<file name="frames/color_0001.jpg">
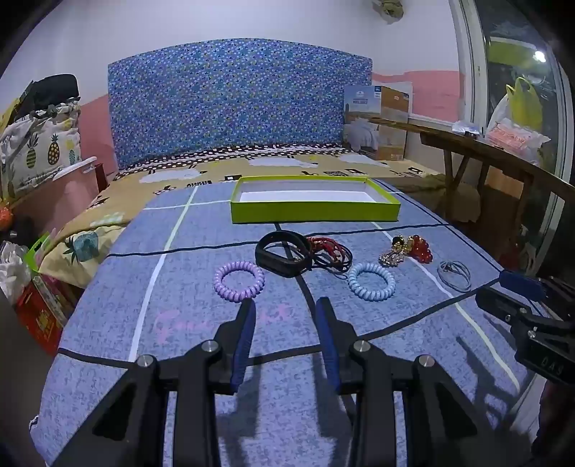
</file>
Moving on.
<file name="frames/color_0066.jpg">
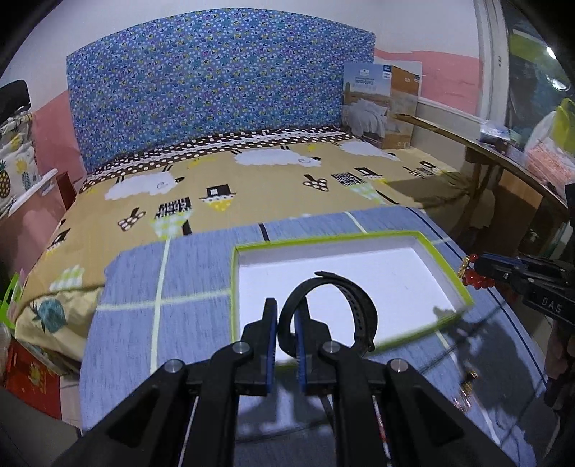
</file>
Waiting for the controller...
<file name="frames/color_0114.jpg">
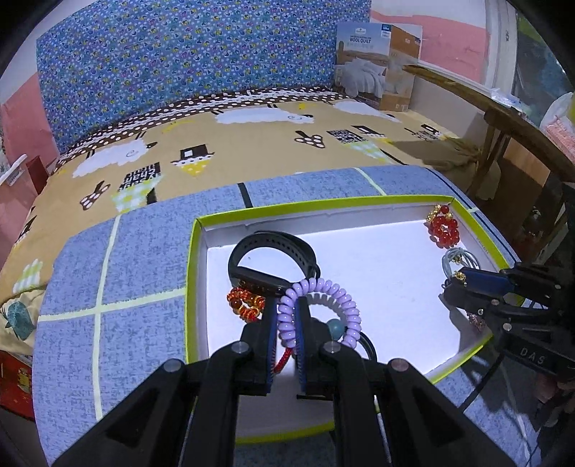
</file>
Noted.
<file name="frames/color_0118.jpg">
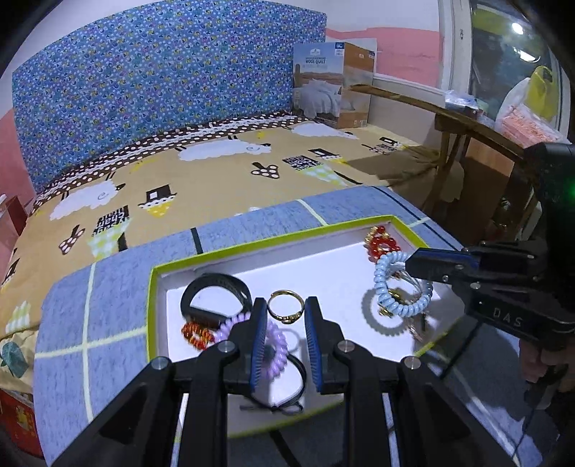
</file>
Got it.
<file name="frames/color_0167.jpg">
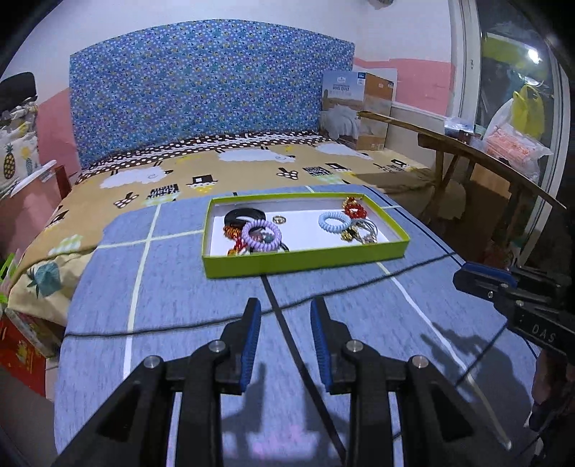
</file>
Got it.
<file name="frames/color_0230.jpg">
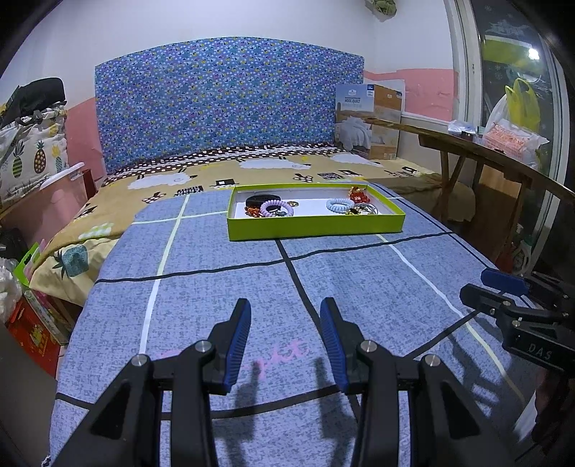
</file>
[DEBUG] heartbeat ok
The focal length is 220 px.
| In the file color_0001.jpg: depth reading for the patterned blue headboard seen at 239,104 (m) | 1.22 |
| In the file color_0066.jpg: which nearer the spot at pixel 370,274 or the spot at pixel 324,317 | spot at pixel 324,317 |
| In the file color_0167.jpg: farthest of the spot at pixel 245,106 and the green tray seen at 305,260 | spot at pixel 245,106 |
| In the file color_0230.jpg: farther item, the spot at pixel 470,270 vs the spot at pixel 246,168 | spot at pixel 246,168 |
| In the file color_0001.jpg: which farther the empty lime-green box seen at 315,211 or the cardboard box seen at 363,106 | cardboard box |
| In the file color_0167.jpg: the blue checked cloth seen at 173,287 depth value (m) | 0.23 |
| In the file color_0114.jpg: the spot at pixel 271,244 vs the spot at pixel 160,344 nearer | spot at pixel 160,344 |
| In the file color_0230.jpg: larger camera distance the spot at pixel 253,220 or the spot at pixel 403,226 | spot at pixel 403,226 |
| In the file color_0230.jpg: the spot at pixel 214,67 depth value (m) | 1.00 |
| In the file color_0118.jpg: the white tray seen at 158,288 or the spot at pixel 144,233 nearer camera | white tray seen at 158,288 |
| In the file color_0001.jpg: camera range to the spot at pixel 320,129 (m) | 1.47 |
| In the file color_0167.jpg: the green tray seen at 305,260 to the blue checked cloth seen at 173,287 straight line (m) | 0.16 |
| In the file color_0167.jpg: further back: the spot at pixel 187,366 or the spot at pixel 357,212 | spot at pixel 357,212 |
